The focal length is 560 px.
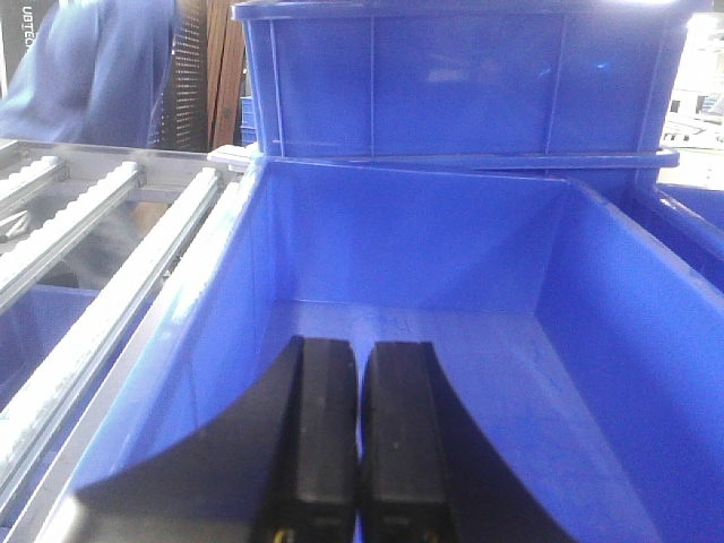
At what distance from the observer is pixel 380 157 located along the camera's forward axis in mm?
608

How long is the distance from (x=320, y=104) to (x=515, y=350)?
1.081 ft

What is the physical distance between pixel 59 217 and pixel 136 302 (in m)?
0.262

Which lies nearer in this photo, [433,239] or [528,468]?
[528,468]

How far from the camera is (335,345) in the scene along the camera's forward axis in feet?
0.366

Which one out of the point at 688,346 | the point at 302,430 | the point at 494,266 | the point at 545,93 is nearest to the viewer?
the point at 302,430

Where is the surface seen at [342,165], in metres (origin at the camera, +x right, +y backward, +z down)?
(-0.006, -0.590, -0.085)

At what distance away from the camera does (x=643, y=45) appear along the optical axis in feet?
1.846

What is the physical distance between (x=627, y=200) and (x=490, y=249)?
0.156 metres

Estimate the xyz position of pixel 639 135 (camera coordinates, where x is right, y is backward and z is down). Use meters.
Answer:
(0.314, -0.602, -0.119)

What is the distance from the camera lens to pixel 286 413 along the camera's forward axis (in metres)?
0.087

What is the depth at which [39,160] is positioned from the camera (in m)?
1.091

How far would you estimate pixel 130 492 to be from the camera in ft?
0.210

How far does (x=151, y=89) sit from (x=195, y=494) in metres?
1.258

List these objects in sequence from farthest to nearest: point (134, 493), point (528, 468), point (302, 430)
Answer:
point (528, 468) → point (302, 430) → point (134, 493)

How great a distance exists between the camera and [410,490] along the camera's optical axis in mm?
73

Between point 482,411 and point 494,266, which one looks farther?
point 494,266

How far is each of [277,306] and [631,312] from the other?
1.176 feet

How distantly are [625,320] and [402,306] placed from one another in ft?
0.812

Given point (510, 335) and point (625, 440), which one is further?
point (510, 335)

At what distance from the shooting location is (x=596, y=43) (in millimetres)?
560

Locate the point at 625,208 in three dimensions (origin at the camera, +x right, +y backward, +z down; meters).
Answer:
(0.304, -0.615, -0.041)

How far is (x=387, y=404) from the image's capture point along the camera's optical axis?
0.092 meters
